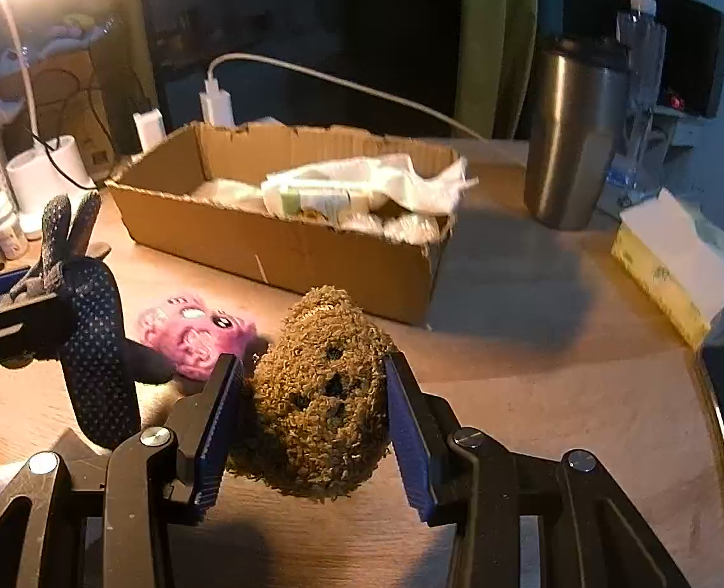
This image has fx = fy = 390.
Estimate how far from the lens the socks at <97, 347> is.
~0.12 m
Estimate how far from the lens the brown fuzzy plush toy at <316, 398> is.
~0.11 m
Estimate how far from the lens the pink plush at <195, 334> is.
~0.20 m
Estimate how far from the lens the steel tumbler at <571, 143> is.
~0.27 m
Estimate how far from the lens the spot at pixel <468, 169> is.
~0.41 m
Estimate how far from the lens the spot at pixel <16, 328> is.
~0.09 m
